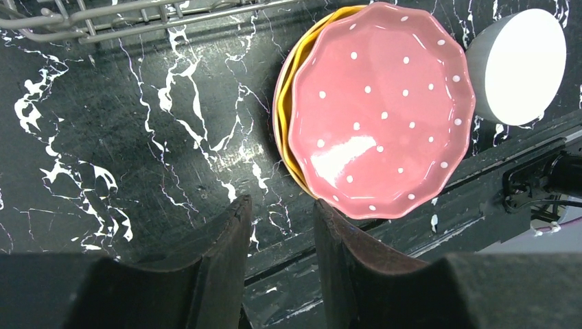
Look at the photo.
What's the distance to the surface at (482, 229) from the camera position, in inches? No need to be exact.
Estimated at 17in.
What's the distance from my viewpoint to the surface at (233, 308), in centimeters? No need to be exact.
It's roughly 10cm from the lens.
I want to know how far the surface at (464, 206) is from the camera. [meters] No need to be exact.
That's 0.42m.
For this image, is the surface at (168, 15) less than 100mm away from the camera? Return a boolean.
false
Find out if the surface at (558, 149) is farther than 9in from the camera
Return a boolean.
true
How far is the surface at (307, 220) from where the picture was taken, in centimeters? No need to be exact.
Somewhere near 34cm.
